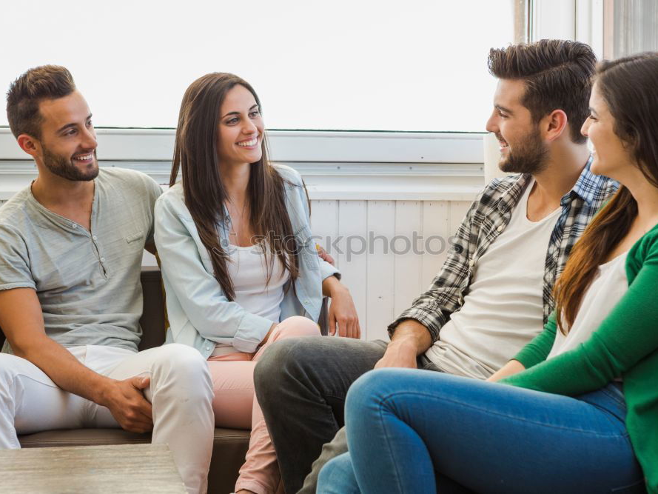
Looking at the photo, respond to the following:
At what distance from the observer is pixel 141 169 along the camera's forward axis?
2.78 meters

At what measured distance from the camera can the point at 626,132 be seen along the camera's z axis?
1.30 meters

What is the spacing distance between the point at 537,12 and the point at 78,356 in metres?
1.97

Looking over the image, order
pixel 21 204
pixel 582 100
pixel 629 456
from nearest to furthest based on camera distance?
pixel 629 456 < pixel 582 100 < pixel 21 204

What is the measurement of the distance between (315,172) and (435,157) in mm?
437

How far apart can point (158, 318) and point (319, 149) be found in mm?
877

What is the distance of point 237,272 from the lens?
2.14 meters

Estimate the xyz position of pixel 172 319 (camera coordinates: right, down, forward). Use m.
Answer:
(-0.41, 0.19, 2.12)

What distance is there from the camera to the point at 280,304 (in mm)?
2236

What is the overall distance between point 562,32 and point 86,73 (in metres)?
1.67

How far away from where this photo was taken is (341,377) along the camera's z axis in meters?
1.74

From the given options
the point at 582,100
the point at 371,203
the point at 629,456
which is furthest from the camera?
the point at 371,203

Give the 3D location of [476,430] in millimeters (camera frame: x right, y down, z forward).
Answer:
(214, 267, 1161)

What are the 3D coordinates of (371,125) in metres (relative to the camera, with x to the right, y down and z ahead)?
(0.15, -0.44, 2.92)

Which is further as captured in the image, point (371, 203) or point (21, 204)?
point (371, 203)

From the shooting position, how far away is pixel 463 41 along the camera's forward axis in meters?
2.93

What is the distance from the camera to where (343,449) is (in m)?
1.49

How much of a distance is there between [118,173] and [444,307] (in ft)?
3.40

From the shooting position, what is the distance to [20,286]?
6.53 feet

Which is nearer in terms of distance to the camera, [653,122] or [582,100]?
[653,122]

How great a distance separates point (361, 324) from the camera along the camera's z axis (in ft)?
9.43

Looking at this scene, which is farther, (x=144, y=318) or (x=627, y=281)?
(x=144, y=318)

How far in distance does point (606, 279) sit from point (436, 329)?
585mm
